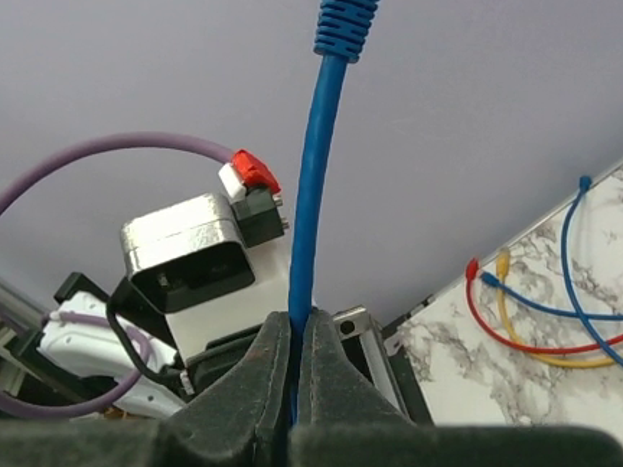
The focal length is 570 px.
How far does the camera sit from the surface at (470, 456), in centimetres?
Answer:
3.2 centimetres.
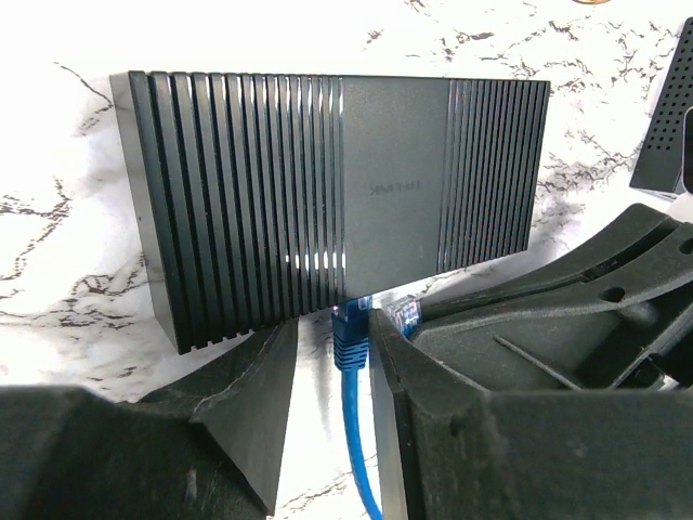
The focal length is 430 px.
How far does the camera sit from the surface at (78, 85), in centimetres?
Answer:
10.0 centimetres.
